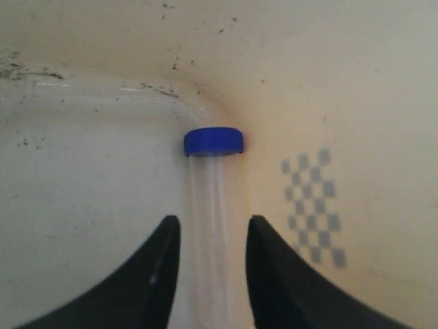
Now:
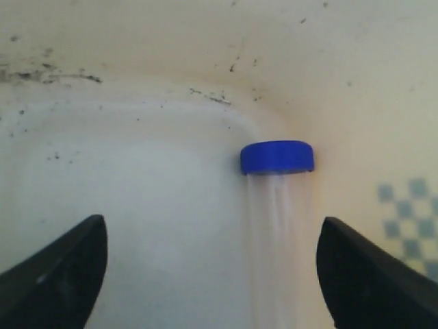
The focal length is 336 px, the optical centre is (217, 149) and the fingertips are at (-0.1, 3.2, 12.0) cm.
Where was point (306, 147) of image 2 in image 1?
[237, 132]
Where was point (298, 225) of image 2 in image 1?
[230, 198]
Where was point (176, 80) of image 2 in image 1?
[128, 77]
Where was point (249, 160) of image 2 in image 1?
[189, 143]
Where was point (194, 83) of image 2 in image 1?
[145, 79]
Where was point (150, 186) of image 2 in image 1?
[107, 168]
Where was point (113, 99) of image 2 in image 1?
[75, 94]
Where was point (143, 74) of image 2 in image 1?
[99, 72]
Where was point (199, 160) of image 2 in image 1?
[150, 145]
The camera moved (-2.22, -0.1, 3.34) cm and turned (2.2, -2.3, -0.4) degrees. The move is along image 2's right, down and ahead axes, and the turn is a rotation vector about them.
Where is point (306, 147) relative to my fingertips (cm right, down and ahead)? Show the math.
Match in image 1: (237, 132)
Lens distortion: small
With the camera's turn undone = (237, 132) rotated by (-2.2, 2.3, 0.4) degrees = (251, 145)
Shift in x = 251 - 306 = -55 px
Pixels from centre = 251 - 217 = 34 px
Depth = (focal length * move right - pixels from centre * move ahead) / shift = (336 * (-2.22) - 34 * 3.34) / (-55) = (-745.92 - 113.56) / (-55) = -859.48 / (-55) = 15.6 cm
Right of the camera = (x - centre x) * depth / focal length = (306 - 217) * 15.6 / 336 = 4.1 cm
Down from the camera = (y - centre y) * depth / focal length = (147 - 149) * 15.6 / 336 = -0.1 cm
From the fingertips = (right, down, depth) - fingertips = (4.1, -0.1, 15.6) - (-0.1, 3.2, 12.0) = (4.2, -3.3, 3.6) cm
Would the fingertips close on that exact spot? no
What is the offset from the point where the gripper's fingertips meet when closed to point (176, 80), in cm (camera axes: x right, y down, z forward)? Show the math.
Match in image 1: (128, 77)
Lens distortion: small
With the camera's turn undone = (128, 77) rotated by (-2.2, 2.3, 0.4) degrees = (143, 90)
Shift in x = 143 - 176 = -33 px
Pixels from centre = 143 - 217 = -74 px
Depth = (focal length * move right - pixels from centre * move ahead) / shift = (336 * (-2.22) - (-74) * 3.34) / (-33) = (-745.92 - (-247.16)) / (-33) = -498.76 / (-33) = 15.1 cm
Right of the camera = (x - centre x) * depth / focal length = (176 - 217) * 15.1 / 336 = -1.8 cm
Down from the camera = (y - centre y) * depth / focal length = (80 - 149) * 15.1 / 336 = -3.1 cm
From the fingertips = (right, down, depth) - fingertips = (-1.8, -3.1, 15.1) - (-0.1, 3.2, 12.0) = (-1.7, -6.3, 3.1) cm
Would the fingertips close on that exact spot? no
